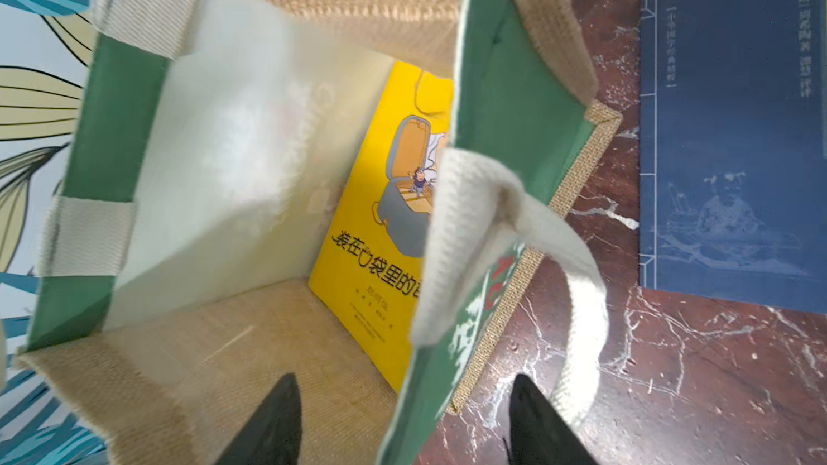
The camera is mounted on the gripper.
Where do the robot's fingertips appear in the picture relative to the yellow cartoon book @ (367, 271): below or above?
below
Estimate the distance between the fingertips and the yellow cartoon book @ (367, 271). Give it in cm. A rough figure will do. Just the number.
22
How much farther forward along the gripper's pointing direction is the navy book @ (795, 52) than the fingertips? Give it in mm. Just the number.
157
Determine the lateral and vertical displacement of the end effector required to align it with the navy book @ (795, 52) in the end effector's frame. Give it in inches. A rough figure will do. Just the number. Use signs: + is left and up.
-9, 2
